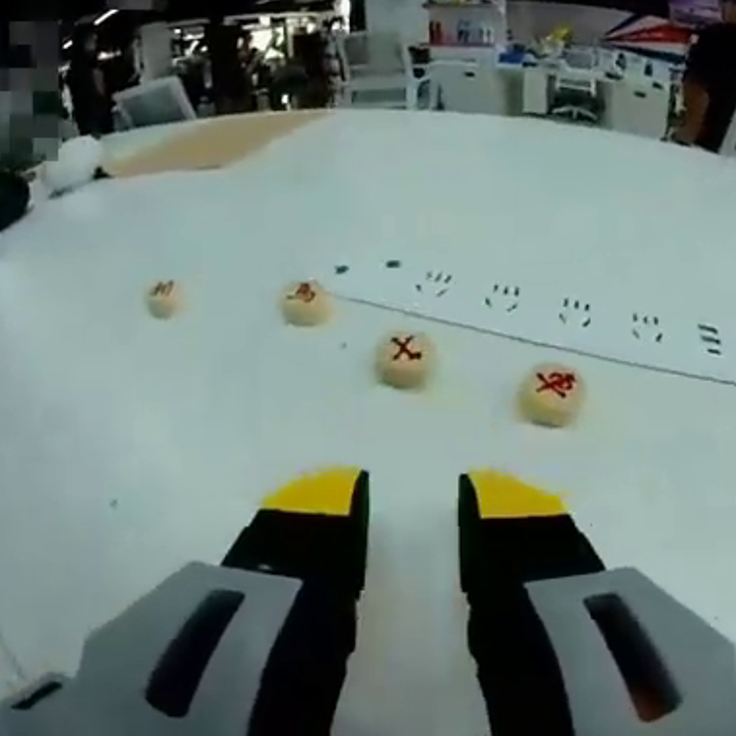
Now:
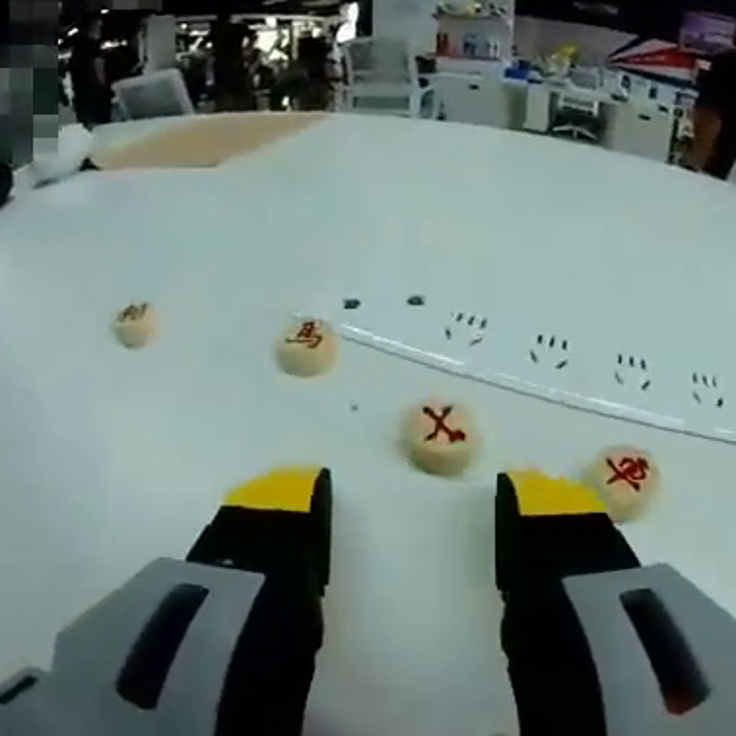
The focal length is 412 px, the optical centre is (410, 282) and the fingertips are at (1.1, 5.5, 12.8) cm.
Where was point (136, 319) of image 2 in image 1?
[165, 294]
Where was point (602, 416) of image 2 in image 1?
[555, 349]
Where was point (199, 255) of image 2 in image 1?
[213, 242]
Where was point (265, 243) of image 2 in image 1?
[270, 229]
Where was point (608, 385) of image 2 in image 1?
[557, 323]
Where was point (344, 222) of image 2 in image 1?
[339, 208]
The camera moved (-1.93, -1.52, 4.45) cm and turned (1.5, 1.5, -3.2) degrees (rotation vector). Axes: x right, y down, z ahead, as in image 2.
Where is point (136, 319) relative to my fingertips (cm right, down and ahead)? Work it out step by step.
In image 1: (165, 294)
Lens distortion: too large to triangulate
Estimated depth ≈ 18.6 cm
Right of the camera ≈ -14.7 cm
Down from the camera ≈ 2.0 cm
From the fingertips = (right, down, depth) - fingertips = (-14.7, 2.0, 18.6) - (1.1, 5.5, 12.8) = (-15.8, -3.5, 5.8) cm
If I closed now, would that point be between the fingertips? no
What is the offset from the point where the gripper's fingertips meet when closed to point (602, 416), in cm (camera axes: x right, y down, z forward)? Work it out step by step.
In image 1: (555, 349)
Lens distortion: too large to triangulate
Estimated depth ≈ 15.6 cm
Right of the camera ≈ 8.2 cm
Down from the camera ≈ 5.7 cm
From the fingertips = (right, down, depth) - fingertips = (8.2, 5.7, 15.6) - (1.1, 5.5, 12.8) = (7.1, 0.2, 2.8) cm
If I closed now, would that point be between the fingertips? no
